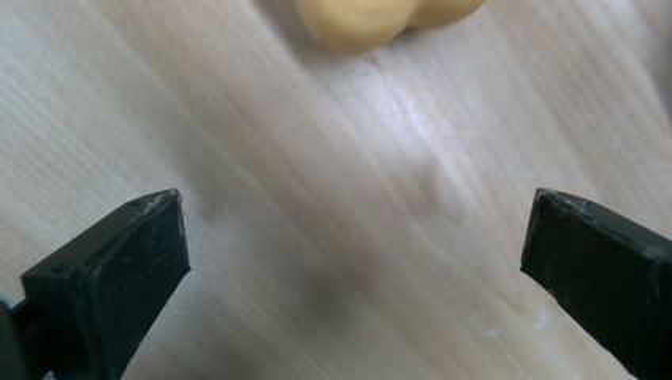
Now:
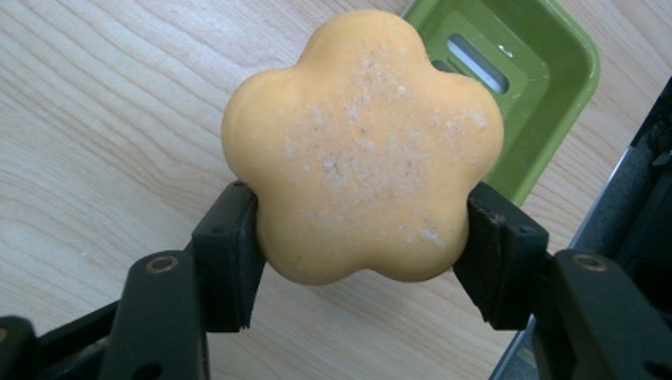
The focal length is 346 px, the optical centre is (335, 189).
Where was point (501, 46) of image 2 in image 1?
out of view
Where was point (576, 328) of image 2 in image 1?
on the gripper
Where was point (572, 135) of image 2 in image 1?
out of view
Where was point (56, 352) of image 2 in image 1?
on the gripper
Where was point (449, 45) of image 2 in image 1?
out of view
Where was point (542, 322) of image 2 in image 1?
on the gripper
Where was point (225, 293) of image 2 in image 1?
on the gripper
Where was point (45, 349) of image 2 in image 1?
on the gripper
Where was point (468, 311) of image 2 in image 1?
out of view
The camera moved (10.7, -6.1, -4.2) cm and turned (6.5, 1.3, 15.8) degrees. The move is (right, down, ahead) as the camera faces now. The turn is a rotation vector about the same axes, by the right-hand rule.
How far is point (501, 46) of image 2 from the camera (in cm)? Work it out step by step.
Match in image 1: out of view, so can't triangulate
Depth ~ 17.6 cm
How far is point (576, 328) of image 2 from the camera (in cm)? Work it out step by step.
Match in image 1: it moves with the camera, so can't triangulate
Depth ~ 5.5 cm
